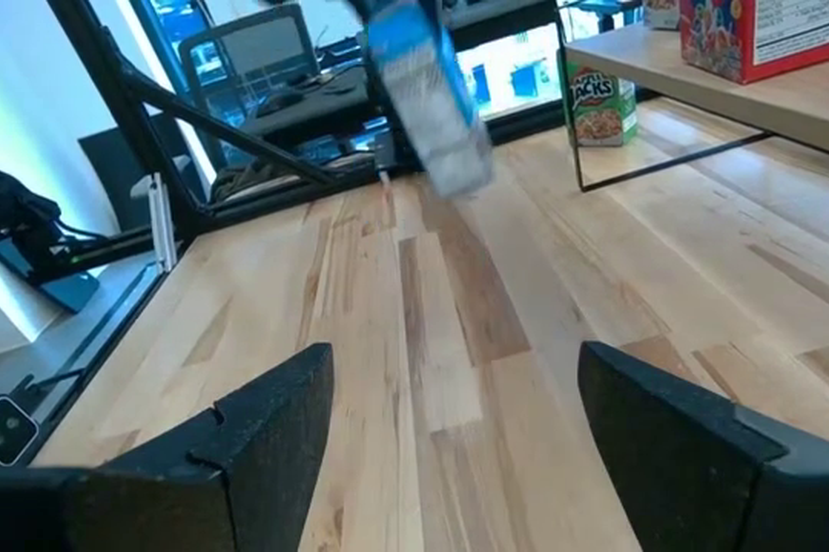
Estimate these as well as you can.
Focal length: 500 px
Estimate the gripper-frame move that brings the fingertips to the red box at (751, 39).
a) right 14.7 cm, then down 7.9 cm, then forward 16.0 cm b) right 14.7 cm, then up 7.9 cm, then forward 16.0 cm c) left 14.7 cm, then down 7.9 cm, then forward 16.0 cm d) left 14.7 cm, then up 7.9 cm, then forward 16.0 cm
=> b
